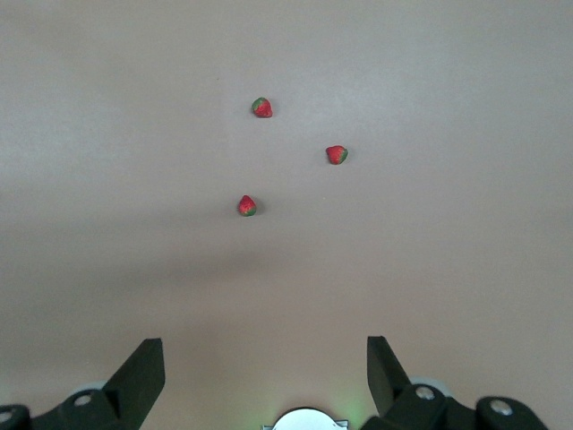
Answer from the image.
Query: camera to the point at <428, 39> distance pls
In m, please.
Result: I'd say 0.581 meters.
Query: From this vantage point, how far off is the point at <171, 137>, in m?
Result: It's 0.620 meters away.
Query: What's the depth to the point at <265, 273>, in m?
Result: I'd estimate 0.675 meters.
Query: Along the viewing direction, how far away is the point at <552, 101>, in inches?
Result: That's 23.6 inches.
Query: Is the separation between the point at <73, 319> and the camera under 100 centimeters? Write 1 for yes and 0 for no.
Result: 1
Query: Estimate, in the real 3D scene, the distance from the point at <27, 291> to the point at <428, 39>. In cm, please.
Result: It comes to 88.7 centimeters.
